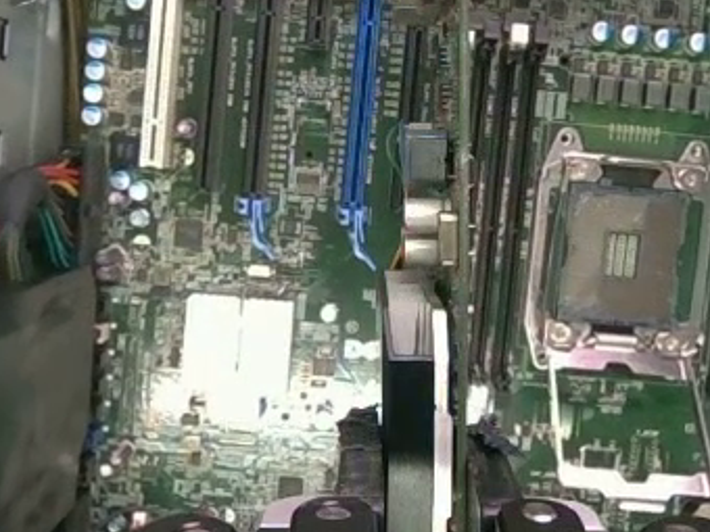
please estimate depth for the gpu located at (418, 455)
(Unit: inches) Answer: about 5.4 in
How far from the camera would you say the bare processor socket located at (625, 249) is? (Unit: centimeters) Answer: about 34.3 cm
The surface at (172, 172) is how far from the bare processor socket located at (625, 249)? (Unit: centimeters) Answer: about 19.2 cm
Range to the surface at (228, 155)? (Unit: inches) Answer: about 13.4 in
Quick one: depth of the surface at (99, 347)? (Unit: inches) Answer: about 13.9 in
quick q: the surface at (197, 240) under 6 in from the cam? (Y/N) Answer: N
